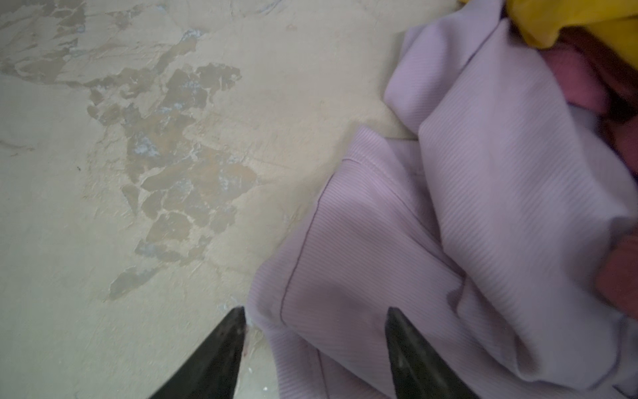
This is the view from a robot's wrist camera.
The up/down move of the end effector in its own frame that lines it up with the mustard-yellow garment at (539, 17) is 4 in up.
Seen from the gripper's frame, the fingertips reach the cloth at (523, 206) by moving 4 in right, 2 in up and 1 in forward.
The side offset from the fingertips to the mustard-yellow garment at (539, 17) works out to 4 in right.
